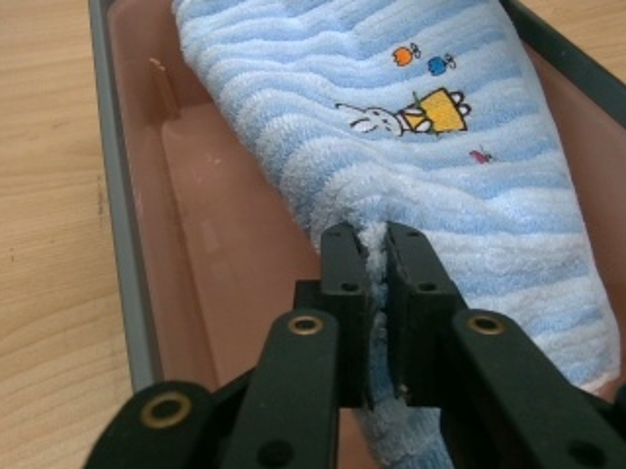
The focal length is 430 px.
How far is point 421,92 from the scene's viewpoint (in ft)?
0.609

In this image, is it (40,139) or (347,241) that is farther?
(40,139)

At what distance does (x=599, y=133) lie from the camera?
0.572 feet

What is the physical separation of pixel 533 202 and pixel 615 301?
0.201ft

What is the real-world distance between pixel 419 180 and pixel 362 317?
93 millimetres

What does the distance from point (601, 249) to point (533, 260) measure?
2.22 inches

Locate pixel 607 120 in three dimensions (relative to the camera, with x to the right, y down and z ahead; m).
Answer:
(0.121, -0.047, 0.170)

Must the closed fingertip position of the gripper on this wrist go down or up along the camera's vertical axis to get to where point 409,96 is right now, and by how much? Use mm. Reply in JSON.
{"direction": "up", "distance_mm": 68}

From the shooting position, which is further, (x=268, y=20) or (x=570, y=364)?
(x=268, y=20)

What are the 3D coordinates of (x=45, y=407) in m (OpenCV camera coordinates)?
(-0.107, 0.070, 0.173)

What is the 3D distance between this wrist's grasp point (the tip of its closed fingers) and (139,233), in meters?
0.063

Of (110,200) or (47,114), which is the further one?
(47,114)

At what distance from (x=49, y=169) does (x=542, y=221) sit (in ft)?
0.846

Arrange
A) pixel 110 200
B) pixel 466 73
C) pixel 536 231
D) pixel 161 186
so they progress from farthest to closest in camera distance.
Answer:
pixel 161 186 > pixel 466 73 > pixel 536 231 > pixel 110 200

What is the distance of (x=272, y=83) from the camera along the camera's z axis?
0.552 feet

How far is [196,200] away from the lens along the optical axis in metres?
0.233

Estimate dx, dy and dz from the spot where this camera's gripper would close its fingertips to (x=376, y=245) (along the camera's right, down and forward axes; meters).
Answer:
(0.004, -0.005, -0.003)

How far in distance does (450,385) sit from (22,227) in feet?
0.766

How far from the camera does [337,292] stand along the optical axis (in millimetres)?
79

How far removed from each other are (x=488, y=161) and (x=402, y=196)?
0.195 ft

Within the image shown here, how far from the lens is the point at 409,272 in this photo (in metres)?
0.084

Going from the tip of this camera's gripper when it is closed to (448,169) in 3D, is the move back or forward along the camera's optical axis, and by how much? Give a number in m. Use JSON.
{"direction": "forward", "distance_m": 0.055}

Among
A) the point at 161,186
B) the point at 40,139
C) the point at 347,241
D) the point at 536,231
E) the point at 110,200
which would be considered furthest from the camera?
the point at 40,139

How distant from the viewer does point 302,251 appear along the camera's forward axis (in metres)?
0.217

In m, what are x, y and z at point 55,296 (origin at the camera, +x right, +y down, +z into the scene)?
(-0.121, 0.029, 0.202)

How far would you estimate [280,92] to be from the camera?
0.165 metres

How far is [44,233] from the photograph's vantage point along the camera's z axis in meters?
0.222
